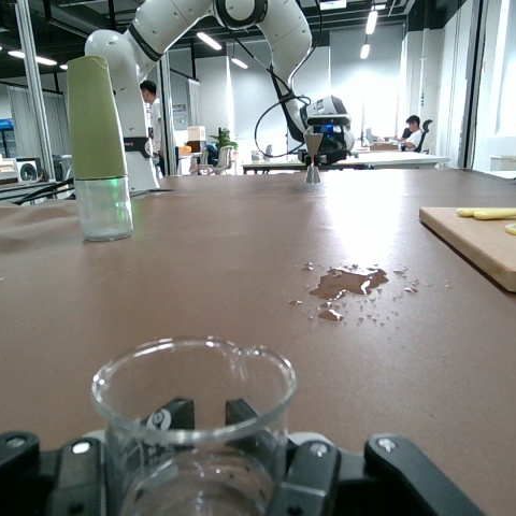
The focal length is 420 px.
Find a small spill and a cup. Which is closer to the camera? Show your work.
Small spill: at (332, 316), depth ≈ 28.7 cm
Cup: at (191, 407), depth ≈ 14.9 cm
Comparison: 14.9 < 28.7
Closer: cup
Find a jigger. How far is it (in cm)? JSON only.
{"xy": [314, 140], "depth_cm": 105.5}
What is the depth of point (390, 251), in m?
0.452
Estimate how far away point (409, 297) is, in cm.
31.7
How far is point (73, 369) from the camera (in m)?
0.232
